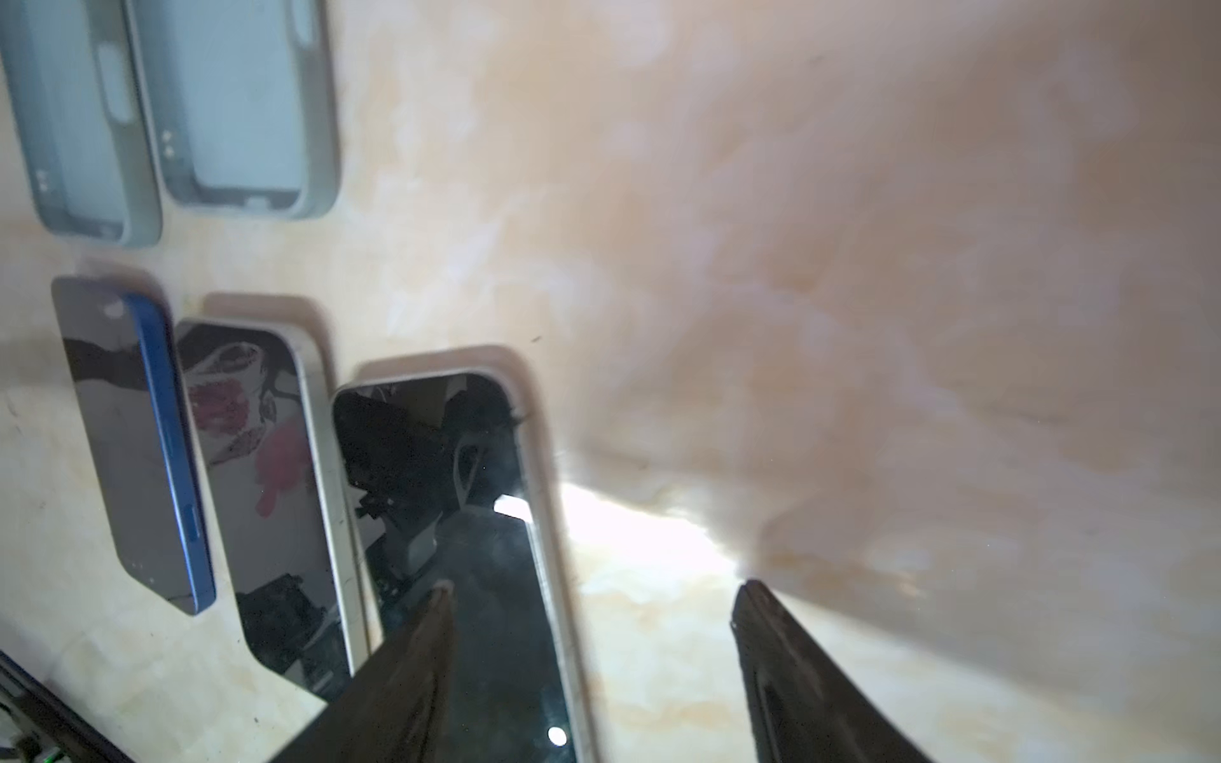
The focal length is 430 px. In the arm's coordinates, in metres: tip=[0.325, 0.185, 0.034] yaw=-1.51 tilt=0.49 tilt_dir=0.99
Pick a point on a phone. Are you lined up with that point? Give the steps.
Phone: at (112, 324)
Where the gripper would land: (621, 549)
Offset right in the image ≈ -0.210 m
Offset up in the image ≈ 0.049 m
Image right, in the arm's axes = (cos(yaw), sin(yaw)) = (cos(-1.51), sin(-1.51)) = (0.061, -0.998)
Image up, in the arm's axes = (-sin(yaw), cos(yaw)) = (0.998, 0.061)
Move = offset right × image right + offset up × image up = -0.210 × (0.061, -0.998) + 0.049 × (0.998, 0.061) = (0.036, 0.213) m
New position = tip + move = (0.325, 0.185) + (0.036, 0.213) = (0.361, 0.398) m
Length of the move = √(0.036² + 0.213²) = 0.216 m
Lined up (within 0.02 m)? 0.216 ≥ 0.02, so no
